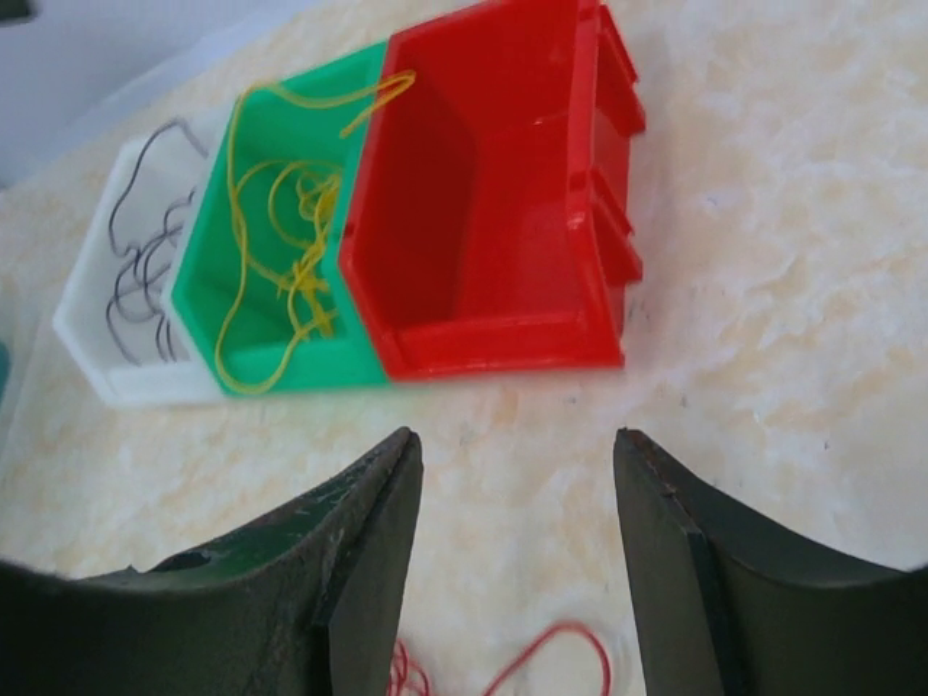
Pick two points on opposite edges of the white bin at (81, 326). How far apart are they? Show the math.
True size ≈ 18.6 cm
Edge pixels: (138, 406), (141, 135)
Apparent size = √((141 − 138)² + (406 − 135)²) = 271 px
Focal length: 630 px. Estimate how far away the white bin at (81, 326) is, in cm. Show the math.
Depth = focal length × true size ÷ apparent size = 630 × 18.6 ÷ 271 = 43.2 cm
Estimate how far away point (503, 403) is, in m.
0.311
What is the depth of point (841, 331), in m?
0.251
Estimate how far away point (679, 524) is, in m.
0.089
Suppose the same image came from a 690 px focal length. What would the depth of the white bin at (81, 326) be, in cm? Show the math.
Depth = focal length × true size ÷ apparent size = 690 × 18.6 ÷ 271 = 47.4 cm
